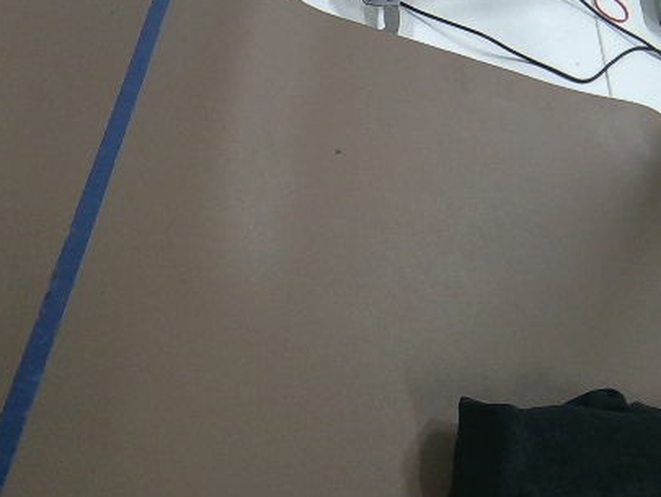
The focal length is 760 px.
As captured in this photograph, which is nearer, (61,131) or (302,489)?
(302,489)

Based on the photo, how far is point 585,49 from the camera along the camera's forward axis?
75.8 cm

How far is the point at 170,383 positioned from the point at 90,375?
0.034m

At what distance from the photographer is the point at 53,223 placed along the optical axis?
0.352 metres

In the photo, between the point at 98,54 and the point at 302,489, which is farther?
the point at 98,54

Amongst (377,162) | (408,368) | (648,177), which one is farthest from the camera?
(648,177)

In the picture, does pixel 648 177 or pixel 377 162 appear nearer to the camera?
pixel 377 162

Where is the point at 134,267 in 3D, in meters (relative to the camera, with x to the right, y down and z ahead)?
(-0.092, 0.009, 0.353)

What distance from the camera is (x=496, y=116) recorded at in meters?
0.493

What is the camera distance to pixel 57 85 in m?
0.395

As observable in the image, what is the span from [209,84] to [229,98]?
0.047 feet

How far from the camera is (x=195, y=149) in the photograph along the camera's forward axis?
40.1 cm

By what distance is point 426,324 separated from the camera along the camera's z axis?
38.9 cm

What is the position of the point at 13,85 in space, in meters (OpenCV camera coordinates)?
(-0.164, -0.084, 0.386)

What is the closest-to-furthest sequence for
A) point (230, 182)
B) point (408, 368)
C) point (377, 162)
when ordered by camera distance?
point (408, 368)
point (230, 182)
point (377, 162)

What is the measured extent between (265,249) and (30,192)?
0.380 ft

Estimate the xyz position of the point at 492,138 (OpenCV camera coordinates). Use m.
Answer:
(0.102, -0.070, 0.482)

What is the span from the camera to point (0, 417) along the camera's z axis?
0.299 meters

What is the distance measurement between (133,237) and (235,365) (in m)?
0.080

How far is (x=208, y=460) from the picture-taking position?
0.317 m

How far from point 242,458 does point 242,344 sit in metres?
0.053

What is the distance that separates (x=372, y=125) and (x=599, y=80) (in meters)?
0.377

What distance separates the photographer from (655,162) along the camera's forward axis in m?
0.517
